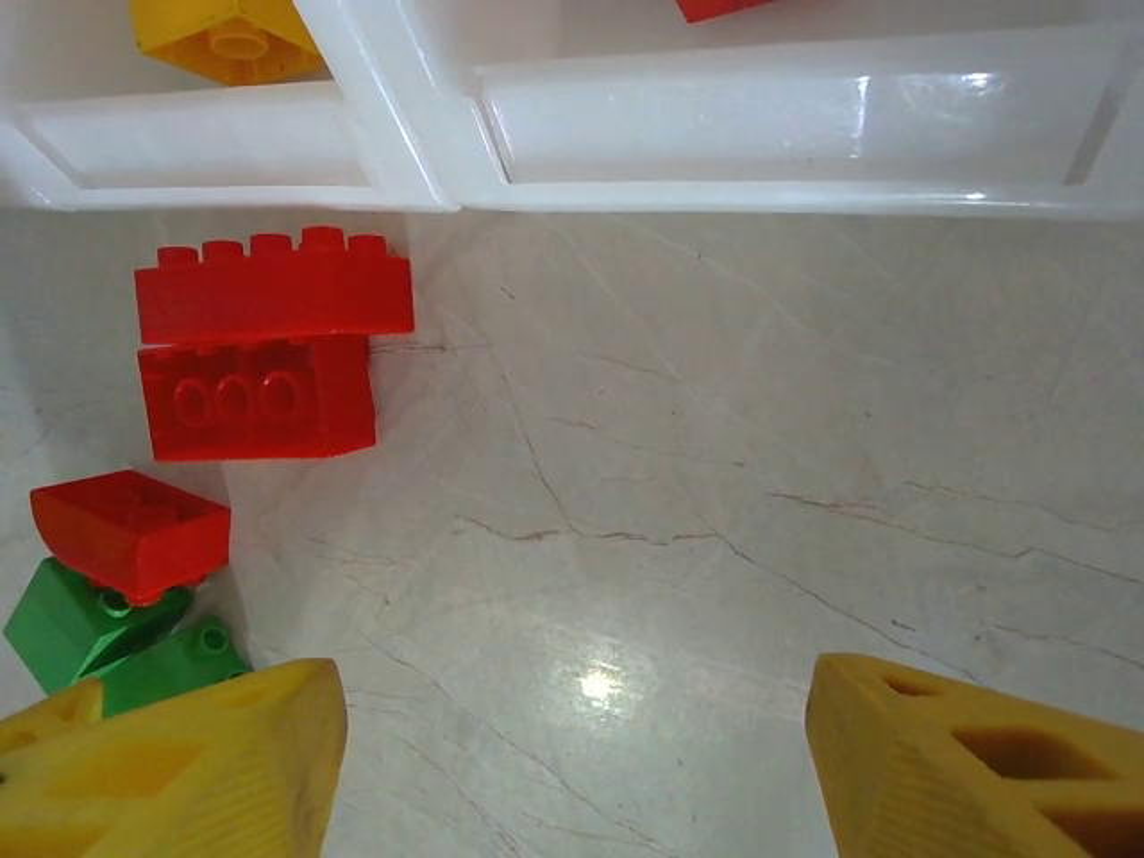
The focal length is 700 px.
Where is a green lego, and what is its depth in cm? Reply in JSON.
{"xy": [68, 630], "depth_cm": 21.0}
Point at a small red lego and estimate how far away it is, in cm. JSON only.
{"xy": [279, 397], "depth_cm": 17.9}
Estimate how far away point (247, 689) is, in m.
0.081
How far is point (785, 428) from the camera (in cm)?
15.1
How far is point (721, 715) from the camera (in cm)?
16.7
